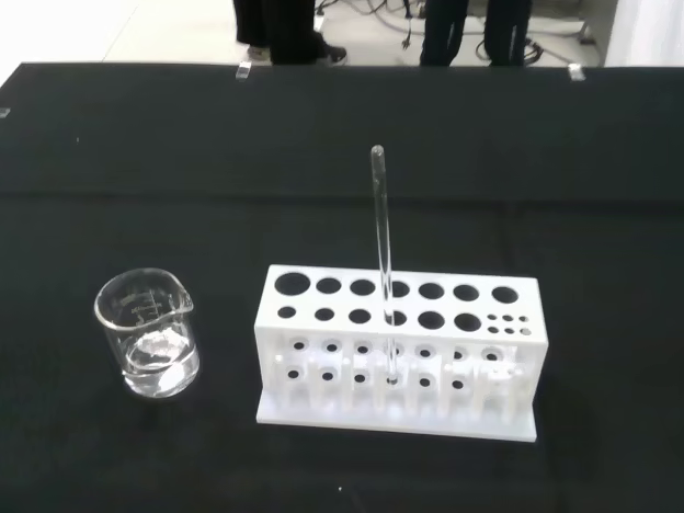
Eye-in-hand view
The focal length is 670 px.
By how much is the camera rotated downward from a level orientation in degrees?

43

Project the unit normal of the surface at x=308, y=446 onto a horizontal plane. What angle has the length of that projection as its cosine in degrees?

90

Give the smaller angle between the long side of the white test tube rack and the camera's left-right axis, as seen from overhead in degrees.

6

